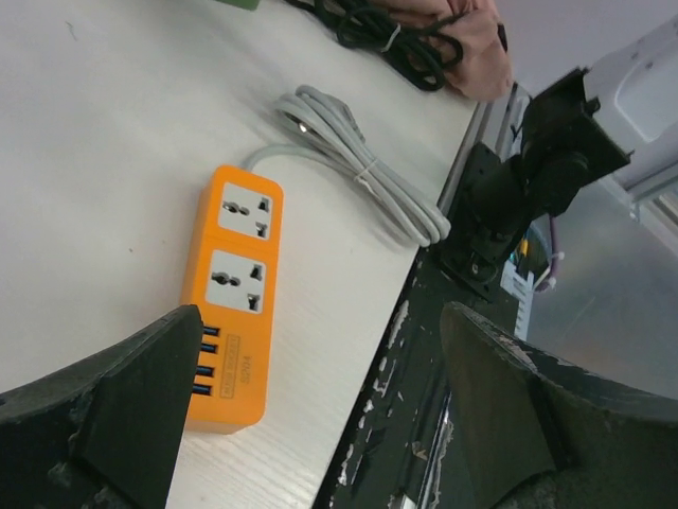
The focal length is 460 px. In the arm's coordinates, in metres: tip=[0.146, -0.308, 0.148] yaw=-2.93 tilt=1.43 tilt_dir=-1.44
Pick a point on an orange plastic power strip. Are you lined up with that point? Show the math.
Orange plastic power strip: pixel (234, 249)
Where the gripper would land, going straight down: (223, 390)
Gap right in the picture: about -0.003 m
Gap up in the picture: about 0.082 m
Picture right, in the arm's axes = (cos(yaw), sin(yaw)) = (cos(-2.93), sin(-2.93)) = (-0.978, -0.210)
Picture up, in the arm's axes = (-sin(yaw), cos(yaw)) = (0.210, -0.978)
Move = gap right * picture right + gap up * picture up = -0.003 * (-0.978, -0.210) + 0.082 * (0.210, -0.978) = (0.020, -0.080) m
Goal = tip + move = (0.146, -0.308) + (0.020, -0.080) = (0.166, -0.388) m
Distance to move = sqrt(0.020^2 + (-0.080)^2) = 0.082 m
Lined up (within 0.02 m)? 0.082 >= 0.02, so no
